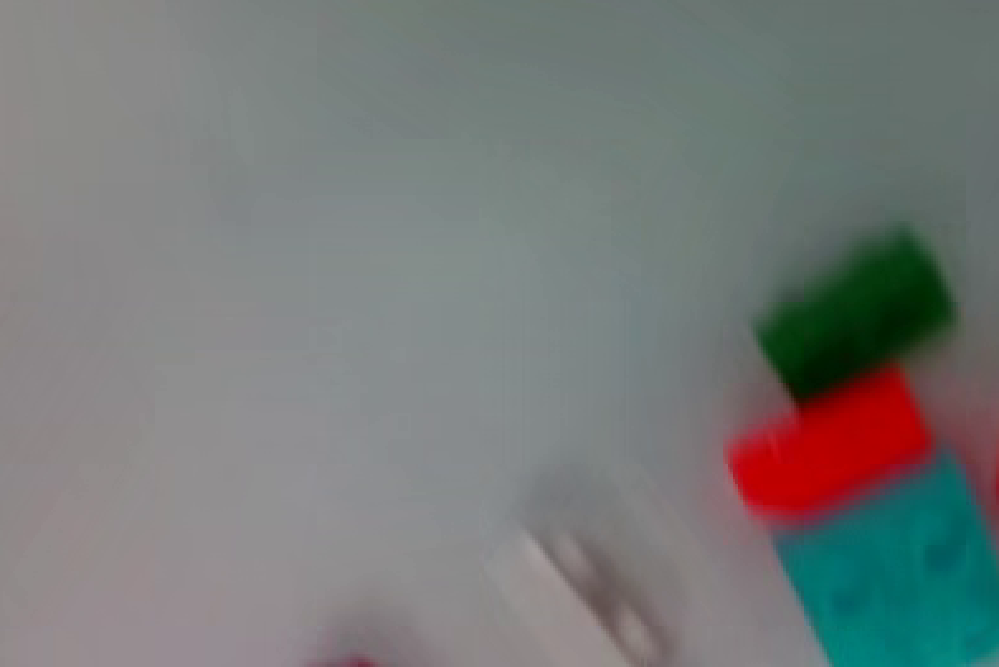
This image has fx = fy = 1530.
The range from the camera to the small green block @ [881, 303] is 0.27 metres.
